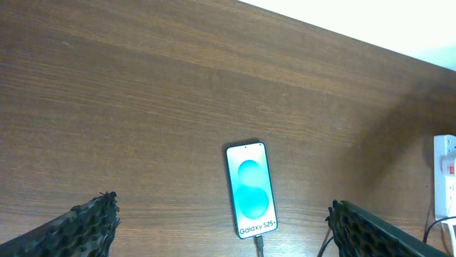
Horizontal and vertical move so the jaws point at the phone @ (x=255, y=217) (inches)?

right 1.8 / down 9.5

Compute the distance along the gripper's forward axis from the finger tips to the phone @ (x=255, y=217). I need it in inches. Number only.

8.7

